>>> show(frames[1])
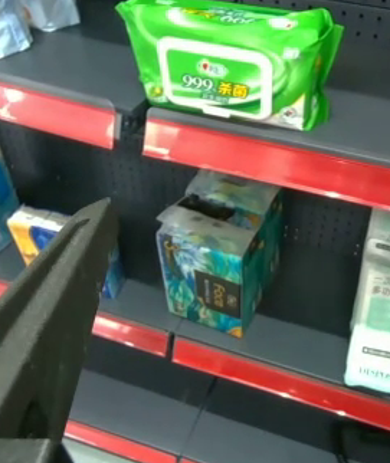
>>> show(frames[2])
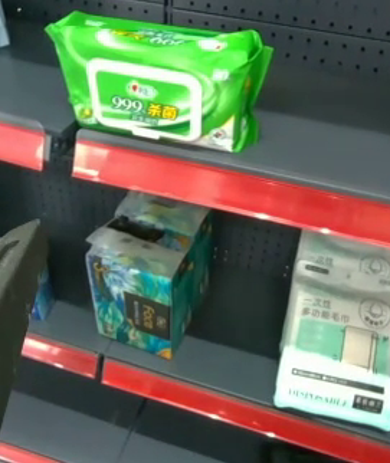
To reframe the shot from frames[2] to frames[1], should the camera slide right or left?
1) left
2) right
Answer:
1
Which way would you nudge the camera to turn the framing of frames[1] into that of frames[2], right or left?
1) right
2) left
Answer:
1
